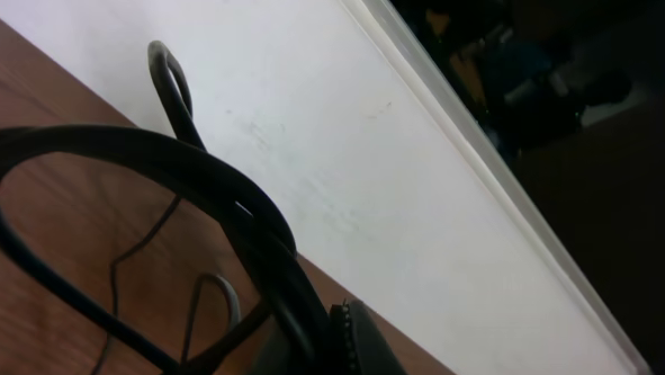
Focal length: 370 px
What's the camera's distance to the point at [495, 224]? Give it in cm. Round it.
55 centimeters
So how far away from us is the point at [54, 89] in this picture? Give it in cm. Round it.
47 centimeters
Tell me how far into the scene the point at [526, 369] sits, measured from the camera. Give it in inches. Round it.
34 inches
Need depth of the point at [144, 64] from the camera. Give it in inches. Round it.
18 inches
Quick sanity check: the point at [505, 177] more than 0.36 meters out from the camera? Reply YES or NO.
YES
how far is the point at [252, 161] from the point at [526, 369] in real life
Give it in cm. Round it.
80 centimeters
